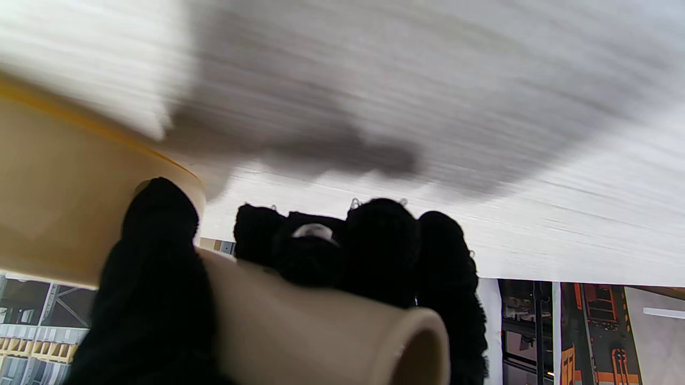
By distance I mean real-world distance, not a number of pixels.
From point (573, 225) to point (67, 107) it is twenty-one centimetres.
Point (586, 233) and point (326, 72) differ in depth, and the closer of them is point (326, 72).
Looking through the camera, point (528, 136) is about seven centimetres away.
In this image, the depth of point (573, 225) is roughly fourteen centimetres.
